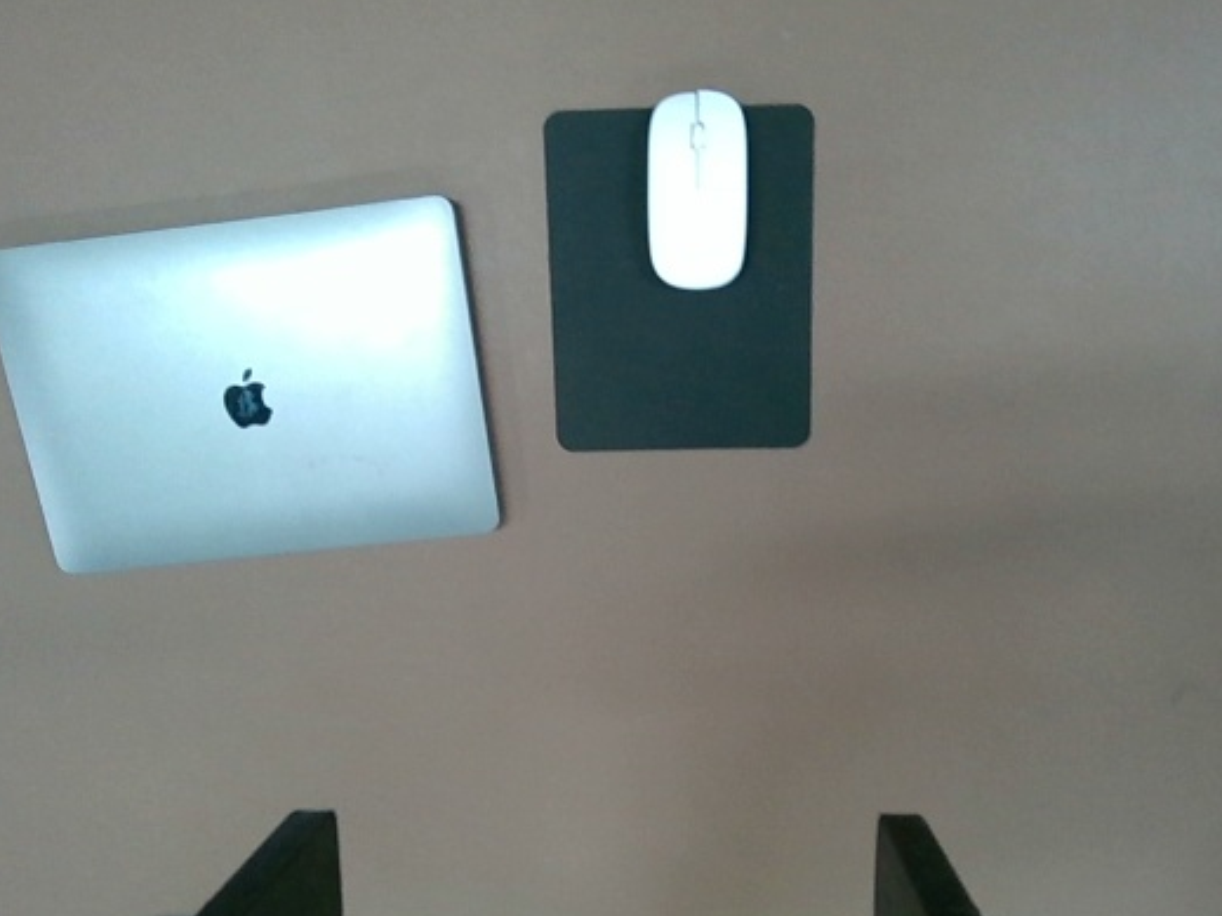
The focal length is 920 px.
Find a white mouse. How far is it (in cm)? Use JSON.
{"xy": [695, 140], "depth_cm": 53.5}
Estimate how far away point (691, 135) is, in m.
0.535
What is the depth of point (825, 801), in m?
0.654
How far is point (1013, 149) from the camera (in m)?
0.555
